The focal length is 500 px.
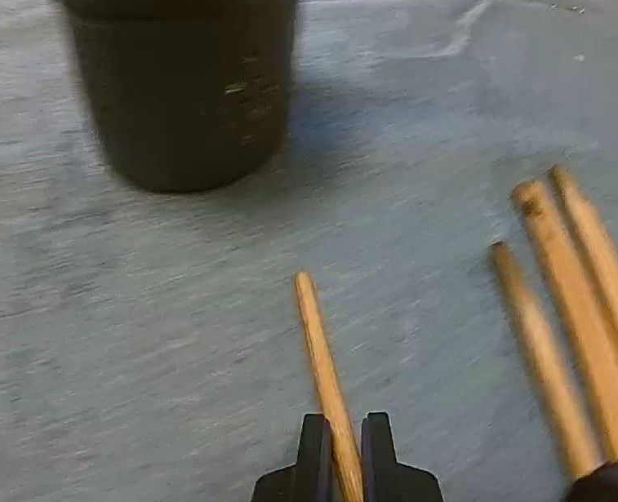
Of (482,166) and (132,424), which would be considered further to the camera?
(482,166)

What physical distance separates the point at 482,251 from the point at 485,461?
0.239 ft

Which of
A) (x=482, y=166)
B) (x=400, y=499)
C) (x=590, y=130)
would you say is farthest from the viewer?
(x=590, y=130)

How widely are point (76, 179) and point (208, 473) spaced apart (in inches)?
4.56

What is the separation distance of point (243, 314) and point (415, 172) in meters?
0.085

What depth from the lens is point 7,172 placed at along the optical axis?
0.569ft

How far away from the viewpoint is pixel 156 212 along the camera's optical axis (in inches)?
6.57

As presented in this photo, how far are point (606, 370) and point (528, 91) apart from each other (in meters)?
0.145

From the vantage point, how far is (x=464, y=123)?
0.666 feet

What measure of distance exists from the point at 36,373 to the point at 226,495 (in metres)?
0.068

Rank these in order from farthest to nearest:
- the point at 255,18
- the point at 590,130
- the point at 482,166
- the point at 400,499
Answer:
1. the point at 590,130
2. the point at 482,166
3. the point at 255,18
4. the point at 400,499

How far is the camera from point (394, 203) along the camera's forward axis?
0.577 feet

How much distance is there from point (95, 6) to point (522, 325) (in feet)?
0.525

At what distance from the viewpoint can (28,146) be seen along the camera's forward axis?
7.14 inches

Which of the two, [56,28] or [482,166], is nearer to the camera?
[482,166]

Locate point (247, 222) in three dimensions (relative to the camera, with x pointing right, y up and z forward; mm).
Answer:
(-20, 10, 167)

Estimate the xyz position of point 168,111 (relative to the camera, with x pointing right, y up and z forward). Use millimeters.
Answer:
(-42, 42, 143)

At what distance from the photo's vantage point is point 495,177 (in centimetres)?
18.8

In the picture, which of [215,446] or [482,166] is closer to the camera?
[215,446]

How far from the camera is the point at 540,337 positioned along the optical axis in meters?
0.148

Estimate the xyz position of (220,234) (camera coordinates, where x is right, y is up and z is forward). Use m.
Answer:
(-0.029, 0.006, 0.164)

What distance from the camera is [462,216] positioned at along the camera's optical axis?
176 millimetres

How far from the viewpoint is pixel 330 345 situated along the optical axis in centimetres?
14.5
